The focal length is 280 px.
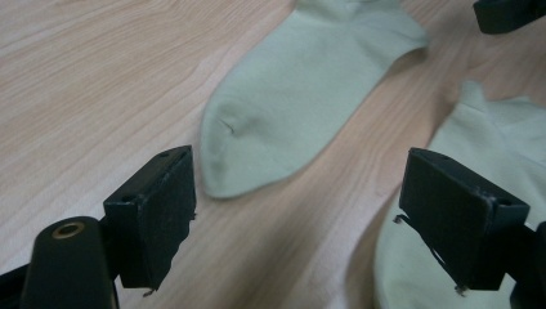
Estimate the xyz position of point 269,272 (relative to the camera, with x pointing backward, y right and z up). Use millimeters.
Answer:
(-130, -2, -55)

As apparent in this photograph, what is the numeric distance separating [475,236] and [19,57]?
0.755 feet

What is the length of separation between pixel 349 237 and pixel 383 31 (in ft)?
0.487

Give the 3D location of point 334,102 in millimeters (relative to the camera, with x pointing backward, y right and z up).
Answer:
(-173, 38, 32)

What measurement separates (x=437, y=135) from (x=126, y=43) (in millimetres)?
199

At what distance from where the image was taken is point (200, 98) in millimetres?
163

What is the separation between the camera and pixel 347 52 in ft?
0.628

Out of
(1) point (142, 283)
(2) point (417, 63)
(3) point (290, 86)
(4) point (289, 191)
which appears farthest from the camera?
(2) point (417, 63)

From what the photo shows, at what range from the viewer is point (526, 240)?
2.51 inches

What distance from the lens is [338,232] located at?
0.141 meters

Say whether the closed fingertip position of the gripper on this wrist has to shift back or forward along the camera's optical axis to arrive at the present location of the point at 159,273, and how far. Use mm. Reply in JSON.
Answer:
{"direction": "back", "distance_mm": 41}

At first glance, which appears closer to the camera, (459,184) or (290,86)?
(459,184)

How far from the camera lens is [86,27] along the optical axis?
0.175 meters

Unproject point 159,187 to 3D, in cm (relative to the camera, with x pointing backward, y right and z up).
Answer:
(-7.2, -3.0, -0.8)

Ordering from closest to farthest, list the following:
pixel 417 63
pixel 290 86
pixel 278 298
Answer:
pixel 278 298, pixel 290 86, pixel 417 63

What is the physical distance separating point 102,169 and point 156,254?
0.299 ft

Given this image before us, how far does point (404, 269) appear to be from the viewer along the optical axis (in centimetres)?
13.6

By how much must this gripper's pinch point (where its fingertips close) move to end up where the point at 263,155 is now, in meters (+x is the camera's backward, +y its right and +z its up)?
(-0.040, -0.015, 0.007)

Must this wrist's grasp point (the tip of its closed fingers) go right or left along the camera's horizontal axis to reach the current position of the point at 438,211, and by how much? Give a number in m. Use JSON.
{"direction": "right", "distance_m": 0.038}

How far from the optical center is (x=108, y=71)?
0.536 ft

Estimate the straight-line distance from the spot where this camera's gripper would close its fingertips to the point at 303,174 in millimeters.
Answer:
39

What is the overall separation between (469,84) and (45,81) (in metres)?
0.245

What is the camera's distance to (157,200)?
72mm

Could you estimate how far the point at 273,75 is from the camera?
17.6cm

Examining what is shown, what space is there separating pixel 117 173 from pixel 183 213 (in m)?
0.073

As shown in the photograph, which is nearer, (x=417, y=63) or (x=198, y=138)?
(x=198, y=138)

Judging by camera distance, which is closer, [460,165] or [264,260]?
[460,165]
